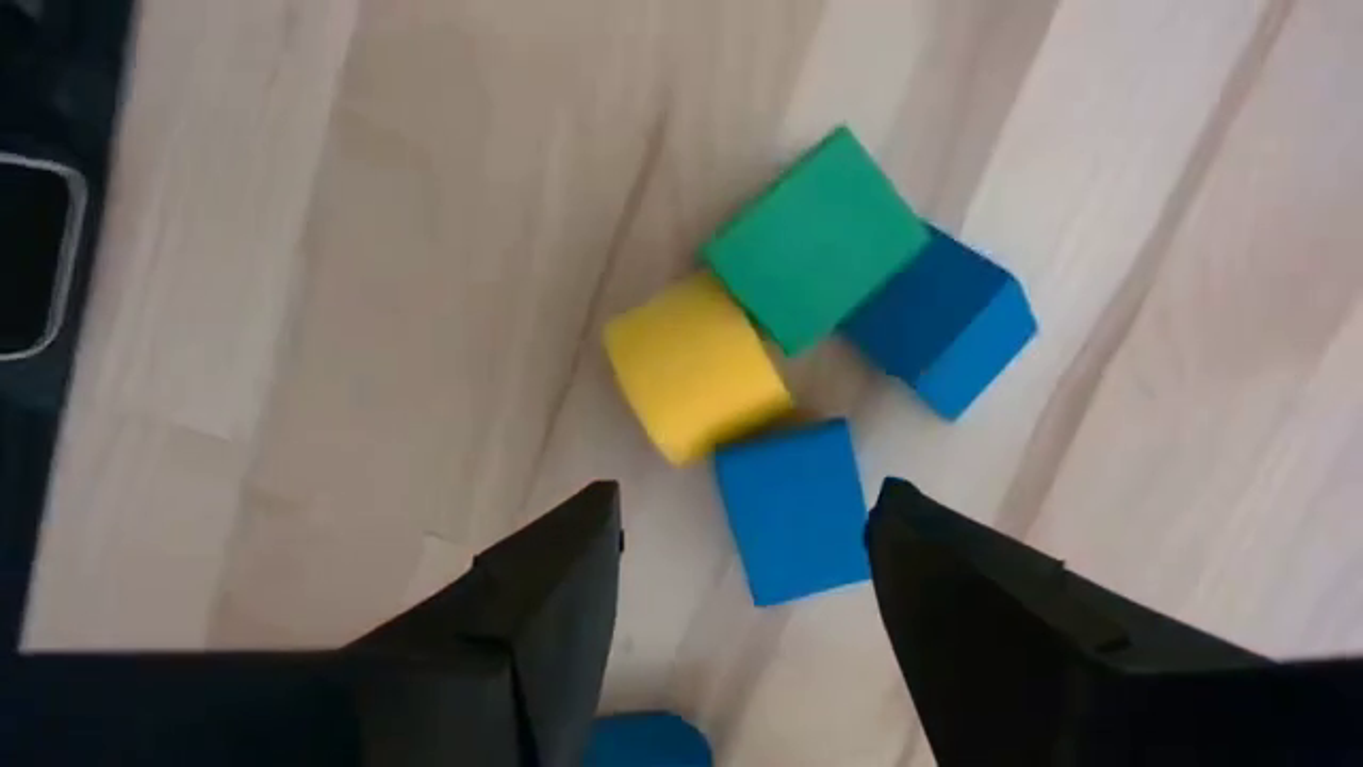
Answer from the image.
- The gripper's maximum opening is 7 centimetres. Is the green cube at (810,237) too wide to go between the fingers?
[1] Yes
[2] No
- [2]
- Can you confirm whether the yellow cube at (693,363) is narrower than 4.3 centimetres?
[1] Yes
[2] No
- [1]
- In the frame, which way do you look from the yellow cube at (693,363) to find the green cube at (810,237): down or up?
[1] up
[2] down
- [1]
